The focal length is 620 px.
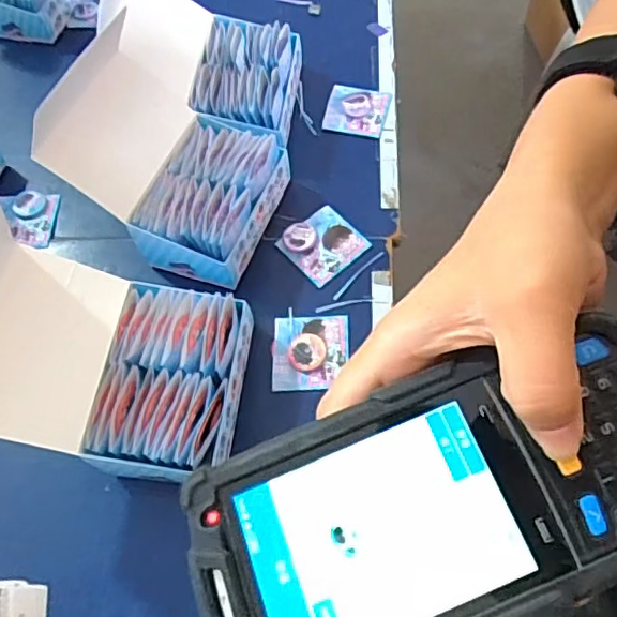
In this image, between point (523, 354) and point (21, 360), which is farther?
point (21, 360)

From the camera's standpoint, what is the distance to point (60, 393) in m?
0.480

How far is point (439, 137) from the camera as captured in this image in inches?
60.10

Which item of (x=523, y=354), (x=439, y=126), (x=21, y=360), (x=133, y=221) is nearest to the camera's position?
(x=523, y=354)

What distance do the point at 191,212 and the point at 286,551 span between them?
42.5cm

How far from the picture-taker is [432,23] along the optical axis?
64.61 inches

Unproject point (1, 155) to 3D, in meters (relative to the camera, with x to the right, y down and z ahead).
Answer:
(-0.340, -0.170, 0.684)

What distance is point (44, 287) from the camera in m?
0.494

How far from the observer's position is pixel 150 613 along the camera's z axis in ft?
1.594

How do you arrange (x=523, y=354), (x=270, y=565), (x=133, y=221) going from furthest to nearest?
1. (x=133, y=221)
2. (x=270, y=565)
3. (x=523, y=354)

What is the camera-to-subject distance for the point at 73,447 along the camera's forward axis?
18.71 inches

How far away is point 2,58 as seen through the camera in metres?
0.793

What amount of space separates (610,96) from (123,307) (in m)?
0.416

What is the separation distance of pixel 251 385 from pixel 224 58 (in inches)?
13.81

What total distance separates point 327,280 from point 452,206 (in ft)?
3.057

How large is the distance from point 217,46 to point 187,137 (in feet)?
0.435

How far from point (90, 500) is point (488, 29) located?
1.634 meters

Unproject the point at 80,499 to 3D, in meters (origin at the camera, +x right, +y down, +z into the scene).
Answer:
(-0.187, 0.156, 0.536)

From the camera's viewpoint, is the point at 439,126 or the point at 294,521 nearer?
the point at 294,521

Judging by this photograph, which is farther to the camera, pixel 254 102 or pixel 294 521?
pixel 254 102

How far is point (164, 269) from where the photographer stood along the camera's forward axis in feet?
2.015

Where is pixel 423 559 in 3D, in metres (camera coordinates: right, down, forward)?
(0.033, 0.071, 0.185)

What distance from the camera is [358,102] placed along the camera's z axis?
0.684m
